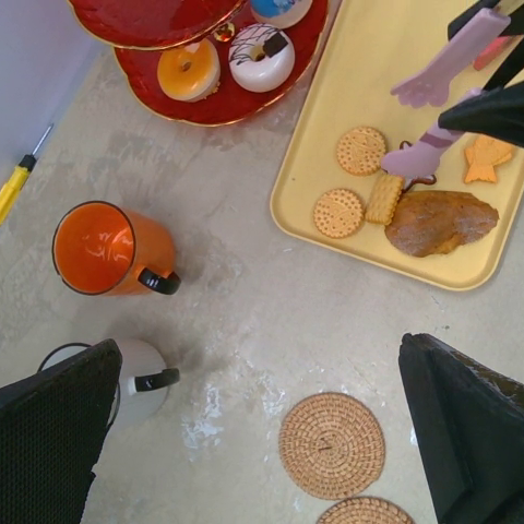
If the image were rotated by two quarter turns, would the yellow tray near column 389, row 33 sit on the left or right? Left.
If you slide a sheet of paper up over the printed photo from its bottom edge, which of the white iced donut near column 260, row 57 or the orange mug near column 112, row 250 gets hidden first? The orange mug.
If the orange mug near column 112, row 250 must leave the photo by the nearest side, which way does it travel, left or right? Left.
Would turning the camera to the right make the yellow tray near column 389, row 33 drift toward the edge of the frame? No.
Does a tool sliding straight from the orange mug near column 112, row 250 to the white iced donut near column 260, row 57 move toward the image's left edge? No.
